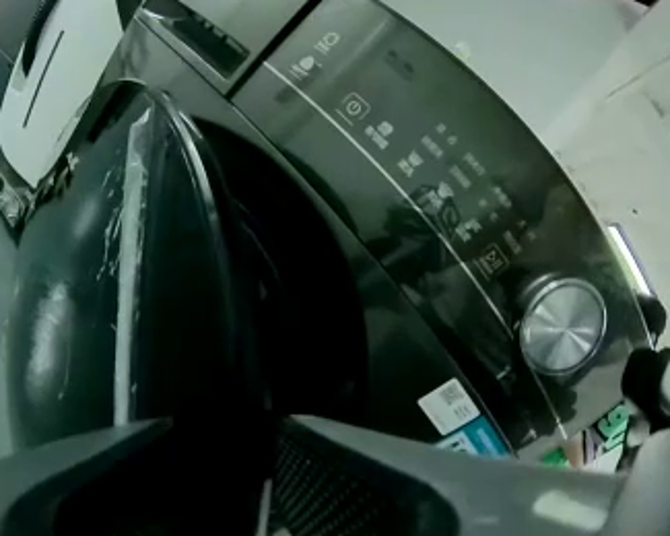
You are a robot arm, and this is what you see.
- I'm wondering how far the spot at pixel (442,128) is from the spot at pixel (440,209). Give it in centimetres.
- Around 5cm
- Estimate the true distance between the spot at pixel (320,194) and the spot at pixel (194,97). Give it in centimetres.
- Around 15cm
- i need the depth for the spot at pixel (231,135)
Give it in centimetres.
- Around 23cm
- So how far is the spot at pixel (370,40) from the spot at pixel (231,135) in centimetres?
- Around 13cm
